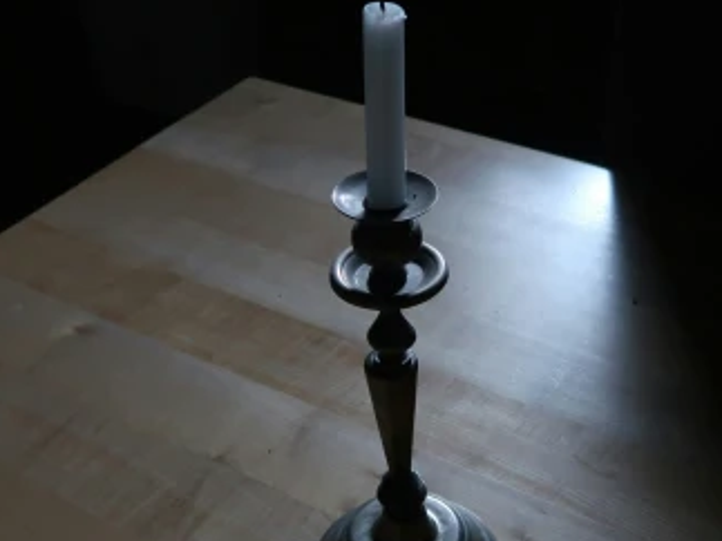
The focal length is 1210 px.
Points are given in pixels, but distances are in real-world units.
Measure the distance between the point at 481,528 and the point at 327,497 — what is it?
107mm

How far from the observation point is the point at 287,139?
47.2 inches

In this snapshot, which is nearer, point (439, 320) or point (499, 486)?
point (499, 486)

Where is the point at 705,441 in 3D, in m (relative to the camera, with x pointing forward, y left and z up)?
(0.83, -0.24, -0.12)

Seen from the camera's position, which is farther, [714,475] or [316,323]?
[316,323]

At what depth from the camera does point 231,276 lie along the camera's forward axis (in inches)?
39.8

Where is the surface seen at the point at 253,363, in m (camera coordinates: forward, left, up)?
(0.92, 0.08, -0.07)

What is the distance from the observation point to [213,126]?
4.02ft

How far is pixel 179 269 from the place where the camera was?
3.35 ft

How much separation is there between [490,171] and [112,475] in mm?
481

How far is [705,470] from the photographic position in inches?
31.8

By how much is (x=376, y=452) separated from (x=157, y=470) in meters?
0.15

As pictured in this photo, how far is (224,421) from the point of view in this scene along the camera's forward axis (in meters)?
0.87

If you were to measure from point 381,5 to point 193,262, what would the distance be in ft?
1.59

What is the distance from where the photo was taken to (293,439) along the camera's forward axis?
85 centimetres

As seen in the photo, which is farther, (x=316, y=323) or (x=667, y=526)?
(x=316, y=323)

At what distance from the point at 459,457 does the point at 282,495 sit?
4.8 inches

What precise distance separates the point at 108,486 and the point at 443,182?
1.47 ft

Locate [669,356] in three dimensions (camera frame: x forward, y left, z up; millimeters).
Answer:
(906, -232, -65)

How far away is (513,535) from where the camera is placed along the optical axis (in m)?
0.77

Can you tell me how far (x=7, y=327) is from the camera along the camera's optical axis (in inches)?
37.7
